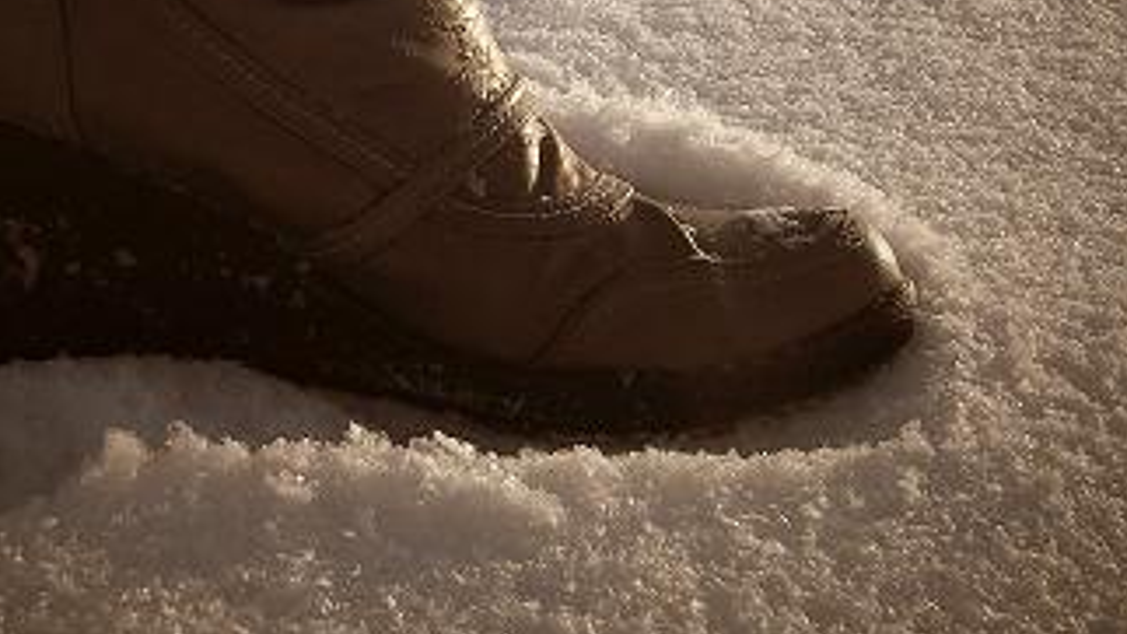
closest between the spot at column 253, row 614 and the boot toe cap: spot at column 253, row 614
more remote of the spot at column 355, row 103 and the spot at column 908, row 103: spot at column 908, row 103
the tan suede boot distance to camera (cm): 40.6
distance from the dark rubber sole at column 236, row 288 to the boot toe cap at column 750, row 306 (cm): 13.4
